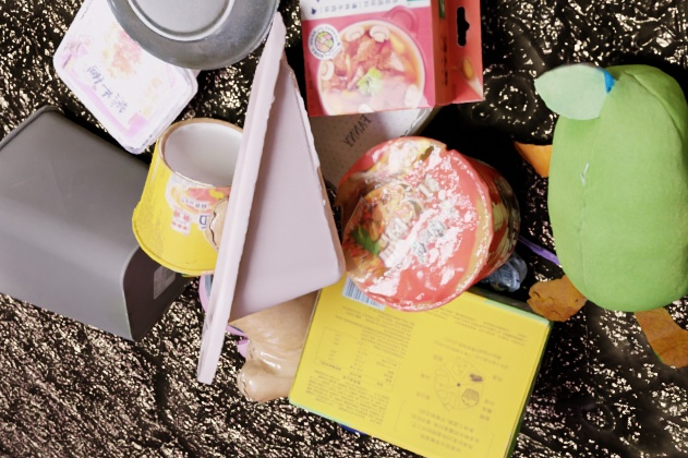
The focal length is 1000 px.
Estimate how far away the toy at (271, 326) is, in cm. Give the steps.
Endpoints: (226, 199), (268, 402)
Real span ≈ 20.9 cm
Span in the image = √((268 − 226)² + (402 − 199)²) = 207 px
Depth = focal length × real span ÷ span in the image = 1000 × 20.9 ÷ 207 = 101.0 cm
